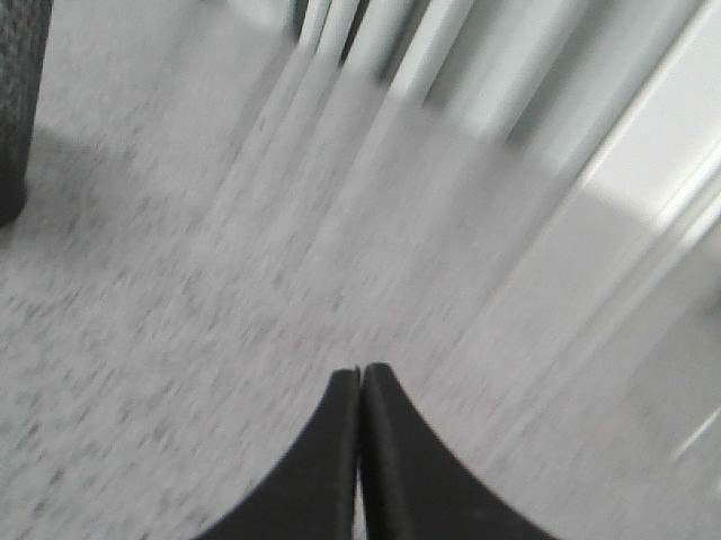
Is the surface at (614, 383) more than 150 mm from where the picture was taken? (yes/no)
Yes.
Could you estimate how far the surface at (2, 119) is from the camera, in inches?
7 in.
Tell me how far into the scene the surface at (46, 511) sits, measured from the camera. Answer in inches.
Maybe 5 in.
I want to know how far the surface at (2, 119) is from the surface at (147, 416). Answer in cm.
I get 11 cm.
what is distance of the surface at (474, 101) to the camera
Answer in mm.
Looks like 687 mm.
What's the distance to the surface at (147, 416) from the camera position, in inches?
7 in from the camera.
